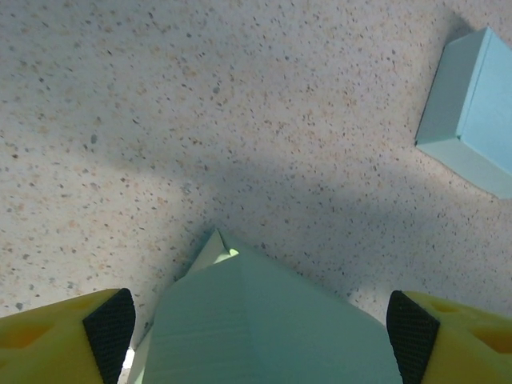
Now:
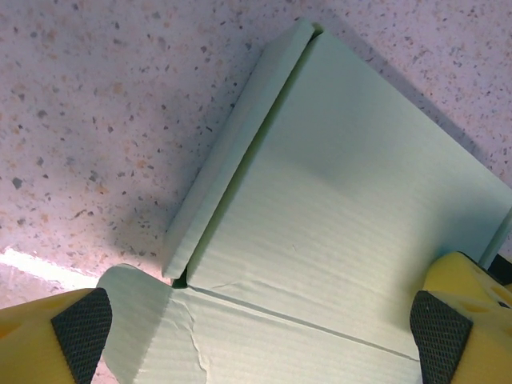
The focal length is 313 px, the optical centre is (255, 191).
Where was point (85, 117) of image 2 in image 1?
[55, 249]
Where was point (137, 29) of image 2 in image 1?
[74, 183]
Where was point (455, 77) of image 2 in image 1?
[313, 133]
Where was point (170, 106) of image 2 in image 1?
[111, 223]
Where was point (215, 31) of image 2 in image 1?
[127, 166]
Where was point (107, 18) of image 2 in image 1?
[54, 184]
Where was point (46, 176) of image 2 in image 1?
[38, 295]
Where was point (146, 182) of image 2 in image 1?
[107, 277]
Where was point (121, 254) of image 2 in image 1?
hidden
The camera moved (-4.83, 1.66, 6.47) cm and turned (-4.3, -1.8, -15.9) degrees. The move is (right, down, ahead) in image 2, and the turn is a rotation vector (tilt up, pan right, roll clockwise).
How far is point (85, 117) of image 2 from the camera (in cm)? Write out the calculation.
Match in image 1: (55, 249)
Lens distortion: small
Without the rotation = (55, 249) rotated by (4.3, 1.8, 15.9) degrees = (65, 170)
Shift in y = 170 - 117 = 53 px
Pixels from centre = 170 - 191 = -21 px
Depth = (focal length × move down - pixels from centre × move ahead) / shift = (313 × 1.66 - (-21) × 6.47) / 53 = (519.58 - (-135.87)) / 53 = 655.45 / 53 = 12.4 cm
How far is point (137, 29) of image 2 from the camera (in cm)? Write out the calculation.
Match in image 1: (74, 183)
Lens distortion: small
Without the rotation = (74, 183) rotated by (4.3, 1.8, 15.9) degrees = (97, 112)
Shift in y = 112 - 29 = 83 px
Pixels from centre = 112 - 191 = -79 px
Depth = (focal length × move down - pixels from centre × move ahead) / shift = (313 × 1.66 - (-79) × 6.47) / 83 = (519.58 - (-511.13)) / 83 = 1030.71 / 83 = 12.4 cm
